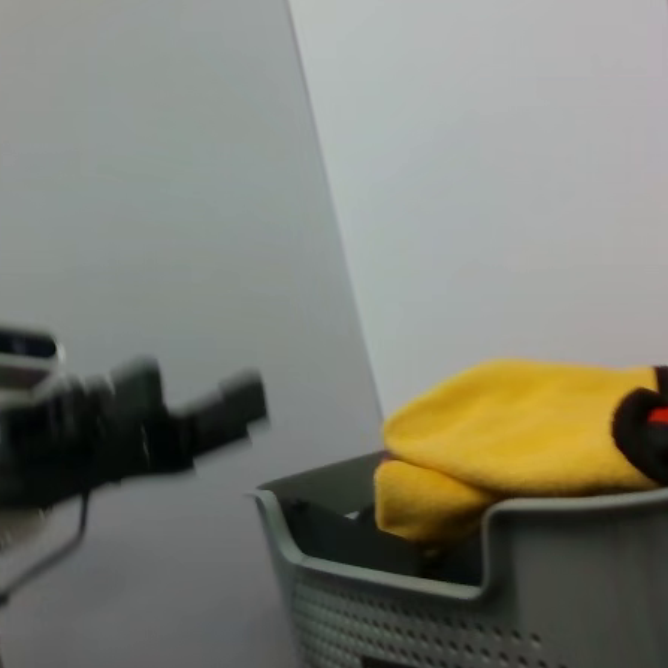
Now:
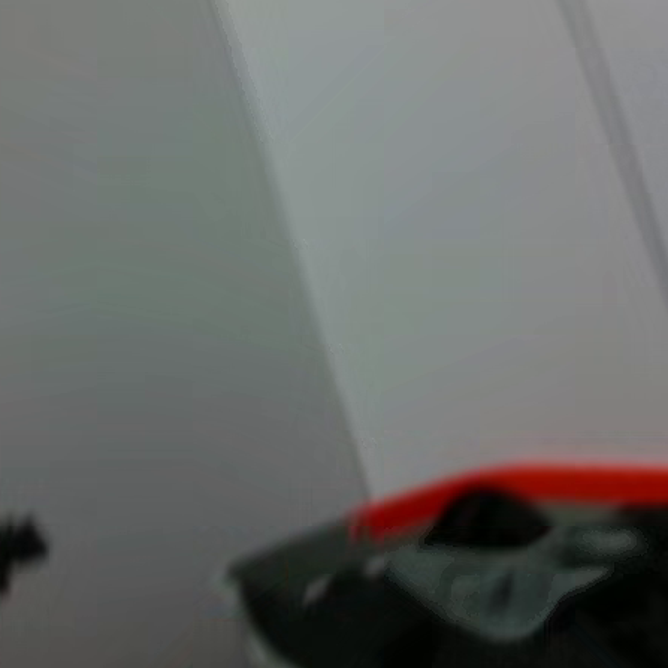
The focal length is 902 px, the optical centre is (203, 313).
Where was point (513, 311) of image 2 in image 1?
[553, 234]
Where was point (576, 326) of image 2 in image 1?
[618, 243]
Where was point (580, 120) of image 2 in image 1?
[633, 30]
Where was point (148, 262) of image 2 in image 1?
[184, 192]
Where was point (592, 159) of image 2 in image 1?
[644, 68]
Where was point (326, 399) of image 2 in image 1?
[352, 345]
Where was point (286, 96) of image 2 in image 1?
[329, 37]
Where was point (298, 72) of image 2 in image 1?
[343, 12]
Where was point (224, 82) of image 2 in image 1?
[267, 27]
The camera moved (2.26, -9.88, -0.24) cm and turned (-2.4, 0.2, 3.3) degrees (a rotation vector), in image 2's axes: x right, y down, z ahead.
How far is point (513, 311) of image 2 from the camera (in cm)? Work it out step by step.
Match in image 1: (553, 234)
Lens distortion: small
Without the rotation = (553, 234) rotated by (2.4, -0.2, -3.3) degrees = (545, 176)
Parallax in y = 176 - 311 = -135 px
Pixels from centre = 176 - 313 = -137 px
Depth = (focal length * move down - pixels from centre * move ahead) / parallax = (902 * (-9.88) - (-137) * (-0.24)) / (-135) = (-8911.76 - 32.88) / (-135) = -8944.64 / (-135) = 66.3 cm
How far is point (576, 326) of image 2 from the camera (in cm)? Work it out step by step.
Match in image 1: (618, 243)
Lens distortion: small
Without the rotation = (618, 243) rotated by (2.4, -0.2, -3.3) degrees = (610, 181)
Parallax in y = 181 - 326 = -145 px
Pixels from centre = 181 - 313 = -132 px
Depth = (focal length * move down - pixels from centre * move ahead) / parallax = (902 * (-9.88) - (-132) * (-0.24)) / (-145) = (-8911.76 - 31.68) / (-145) = -8943.44 / (-145) = 61.7 cm
